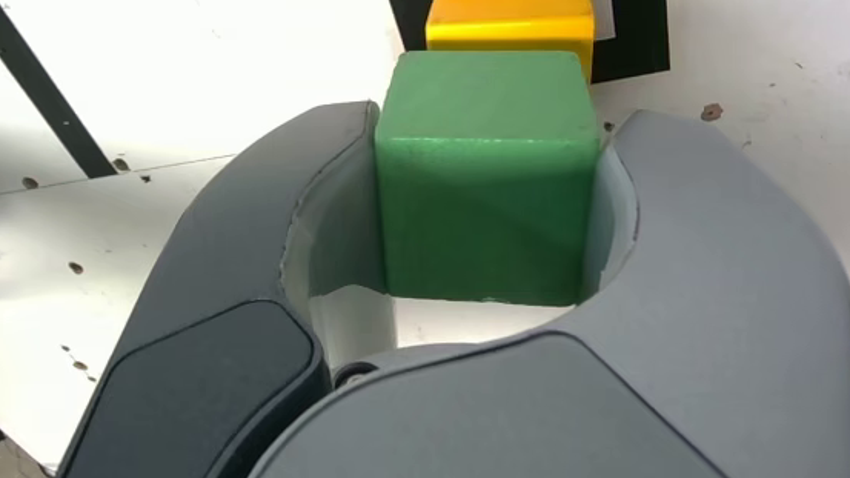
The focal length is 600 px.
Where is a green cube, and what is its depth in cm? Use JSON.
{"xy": [488, 136], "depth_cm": 10.1}
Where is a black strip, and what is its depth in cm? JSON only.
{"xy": [68, 128], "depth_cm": 30.1}
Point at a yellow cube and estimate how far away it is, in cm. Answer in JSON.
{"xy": [504, 8], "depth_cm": 14.9}
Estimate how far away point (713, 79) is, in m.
0.226
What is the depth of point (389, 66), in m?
0.248
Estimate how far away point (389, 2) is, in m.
0.231
